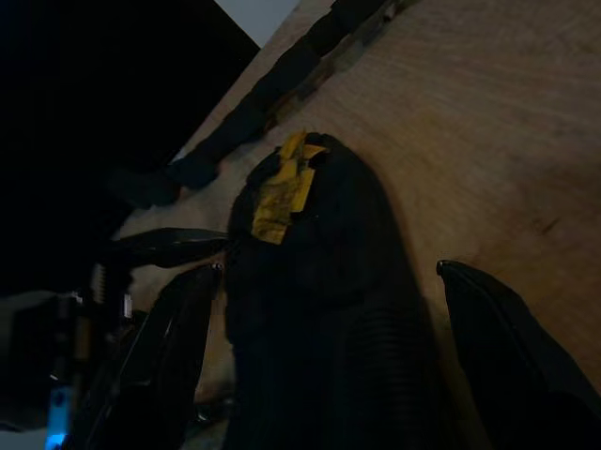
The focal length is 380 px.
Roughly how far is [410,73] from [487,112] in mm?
62

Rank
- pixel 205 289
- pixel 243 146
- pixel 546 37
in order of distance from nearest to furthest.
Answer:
pixel 205 289, pixel 546 37, pixel 243 146

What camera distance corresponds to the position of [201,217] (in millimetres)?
295

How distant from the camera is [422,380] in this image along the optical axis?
0.332ft

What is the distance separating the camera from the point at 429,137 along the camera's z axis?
0.550 feet

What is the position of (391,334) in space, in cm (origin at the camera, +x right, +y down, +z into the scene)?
(2.5, 3.2, 10.9)

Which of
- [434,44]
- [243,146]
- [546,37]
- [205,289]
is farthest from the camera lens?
[243,146]

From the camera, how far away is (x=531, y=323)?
7.6 centimetres

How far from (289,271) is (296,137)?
0.267ft

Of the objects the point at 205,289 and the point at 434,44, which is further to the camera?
the point at 434,44

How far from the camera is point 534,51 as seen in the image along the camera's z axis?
0.490 ft

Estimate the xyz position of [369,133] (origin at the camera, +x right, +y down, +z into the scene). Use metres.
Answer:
(0.036, -0.046, 0.202)

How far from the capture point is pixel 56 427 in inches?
6.18

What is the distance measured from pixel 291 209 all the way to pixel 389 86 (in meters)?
0.094

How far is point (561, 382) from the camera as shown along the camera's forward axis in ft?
0.209

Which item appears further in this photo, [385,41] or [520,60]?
[385,41]

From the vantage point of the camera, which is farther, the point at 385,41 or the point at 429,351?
the point at 385,41

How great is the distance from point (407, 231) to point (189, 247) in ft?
0.358

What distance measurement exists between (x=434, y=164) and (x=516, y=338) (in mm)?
98

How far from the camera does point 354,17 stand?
22.4 cm

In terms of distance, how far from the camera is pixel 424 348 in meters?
0.110

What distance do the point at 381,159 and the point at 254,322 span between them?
96 mm

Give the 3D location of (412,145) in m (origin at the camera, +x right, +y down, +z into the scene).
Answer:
(0.050, -0.033, 0.173)
